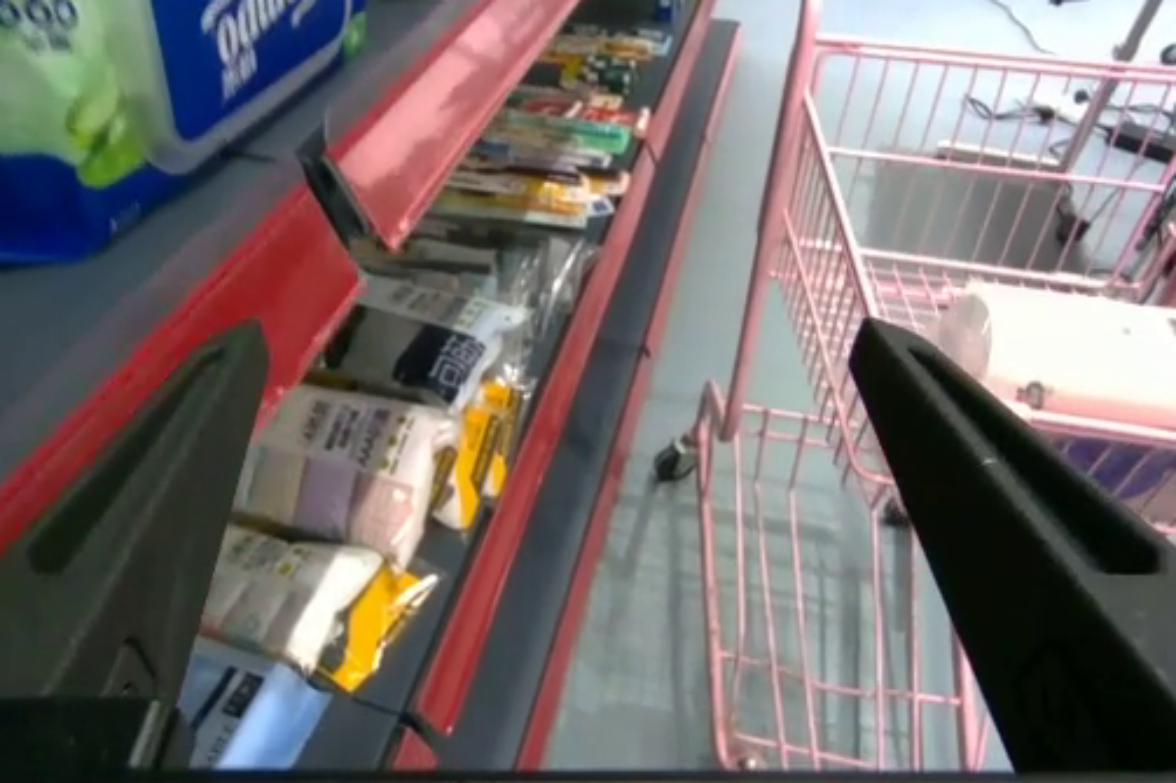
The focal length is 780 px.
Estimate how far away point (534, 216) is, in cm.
94.4
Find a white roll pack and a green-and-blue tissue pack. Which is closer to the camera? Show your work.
White roll pack: pixel (1130, 363), depth ≈ 42.2 cm
Green-and-blue tissue pack: pixel (111, 47), depth ≈ 18.1 cm
Comparison: 18.1 < 42.2
Answer: green-and-blue tissue pack
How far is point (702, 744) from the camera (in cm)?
100.9
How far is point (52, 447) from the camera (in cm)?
16.1
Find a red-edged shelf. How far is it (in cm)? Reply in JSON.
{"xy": [438, 141], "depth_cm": 29.9}
